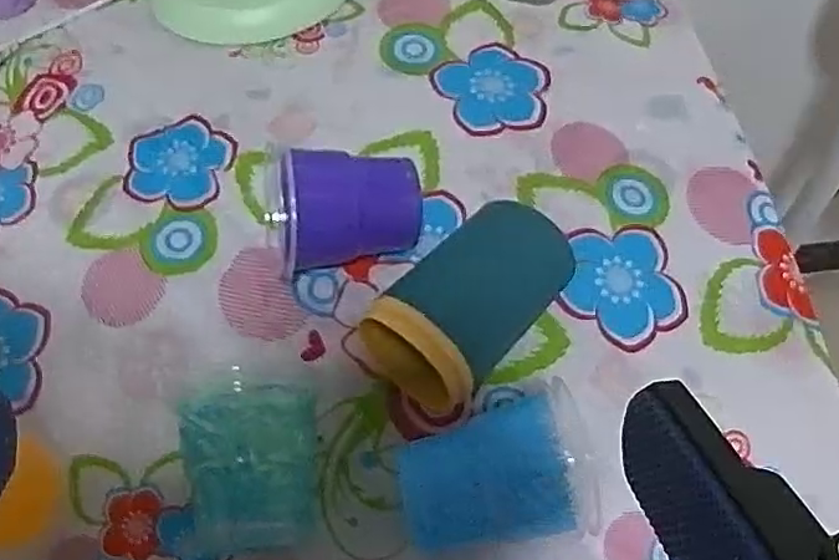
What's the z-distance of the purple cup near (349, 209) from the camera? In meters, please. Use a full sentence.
The purple cup near (349, 209) has a depth from the camera of 0.40 meters.
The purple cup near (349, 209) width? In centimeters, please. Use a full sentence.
The breadth of the purple cup near (349, 209) is about 8 centimeters.
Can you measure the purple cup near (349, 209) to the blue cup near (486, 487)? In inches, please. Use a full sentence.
The distance separating the purple cup near (349, 209) and the blue cup near (486, 487) is roughly 6 inches.
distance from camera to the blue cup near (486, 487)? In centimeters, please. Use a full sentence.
From the lens, the blue cup near (486, 487) is about 30 centimeters away.
